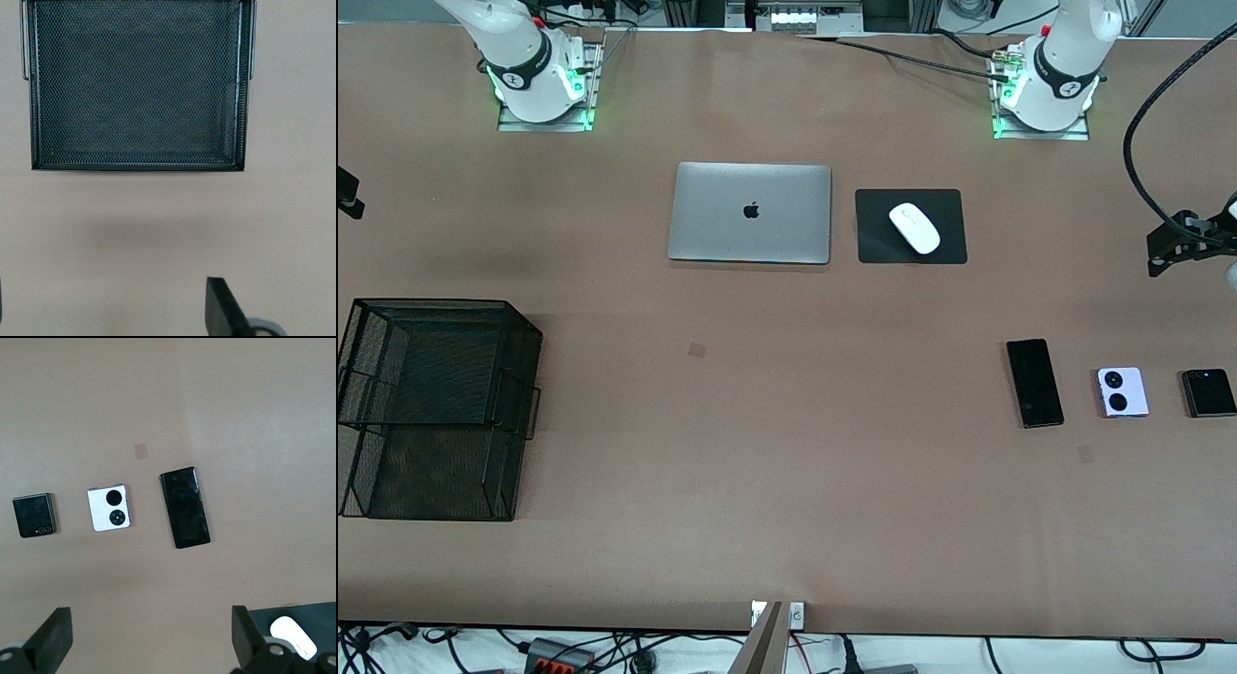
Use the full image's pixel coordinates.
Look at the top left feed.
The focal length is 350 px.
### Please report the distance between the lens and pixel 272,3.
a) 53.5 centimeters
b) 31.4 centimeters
a)

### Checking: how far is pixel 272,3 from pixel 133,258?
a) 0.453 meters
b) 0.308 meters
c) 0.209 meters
a)

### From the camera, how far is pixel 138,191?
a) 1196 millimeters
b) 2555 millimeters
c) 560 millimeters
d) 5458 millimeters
c)

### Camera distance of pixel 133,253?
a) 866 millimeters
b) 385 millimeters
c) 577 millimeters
c)

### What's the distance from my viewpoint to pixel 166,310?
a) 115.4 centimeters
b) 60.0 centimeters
b)

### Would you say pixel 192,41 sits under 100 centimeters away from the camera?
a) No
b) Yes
b)

